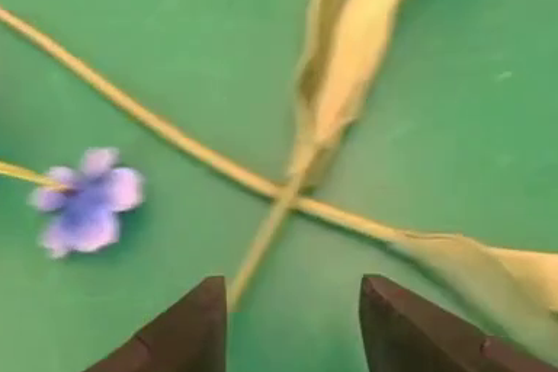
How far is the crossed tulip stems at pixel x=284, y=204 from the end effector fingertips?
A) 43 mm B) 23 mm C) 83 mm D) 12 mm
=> A
